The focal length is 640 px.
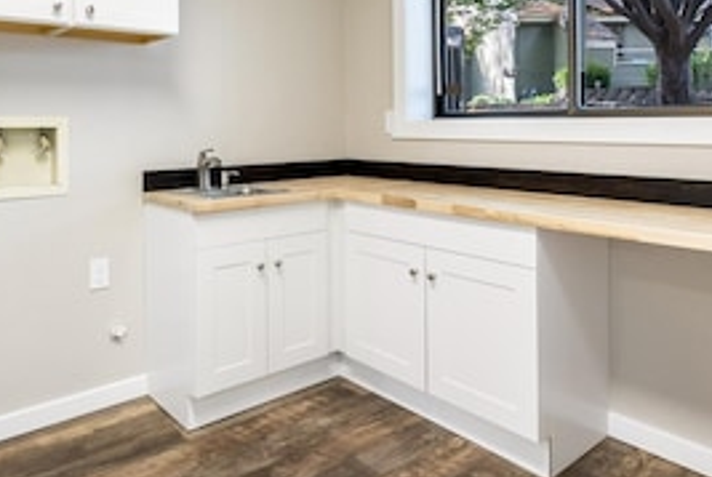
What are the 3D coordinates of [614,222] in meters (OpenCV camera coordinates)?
(0.74, -0.06, 1.86)

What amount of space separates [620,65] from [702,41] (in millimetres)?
300

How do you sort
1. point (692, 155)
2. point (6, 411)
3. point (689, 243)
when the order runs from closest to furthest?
point (689, 243) → point (692, 155) → point (6, 411)

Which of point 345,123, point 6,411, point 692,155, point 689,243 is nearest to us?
point 689,243

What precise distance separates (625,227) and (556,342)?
534 millimetres

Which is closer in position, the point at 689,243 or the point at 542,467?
the point at 689,243

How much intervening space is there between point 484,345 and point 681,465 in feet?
2.41

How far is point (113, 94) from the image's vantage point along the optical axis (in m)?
2.55

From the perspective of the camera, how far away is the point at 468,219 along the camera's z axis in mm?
2237

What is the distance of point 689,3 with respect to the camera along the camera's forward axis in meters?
2.13

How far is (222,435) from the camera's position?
2.50 m

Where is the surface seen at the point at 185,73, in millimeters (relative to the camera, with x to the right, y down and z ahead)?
(-752, -743, 2738)

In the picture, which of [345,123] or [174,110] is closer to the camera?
[174,110]

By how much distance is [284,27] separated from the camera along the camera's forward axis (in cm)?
305

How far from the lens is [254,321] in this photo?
8.52ft

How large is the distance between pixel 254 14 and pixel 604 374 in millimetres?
2112

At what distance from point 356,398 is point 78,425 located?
1.07m

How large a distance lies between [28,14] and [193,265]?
1.03m

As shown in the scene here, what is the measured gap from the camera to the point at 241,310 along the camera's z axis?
255 centimetres

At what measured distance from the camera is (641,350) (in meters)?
2.33

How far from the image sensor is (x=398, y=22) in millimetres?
2960

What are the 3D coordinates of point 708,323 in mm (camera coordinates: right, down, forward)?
(1125, 248, 2151)

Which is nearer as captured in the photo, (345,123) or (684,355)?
(684,355)
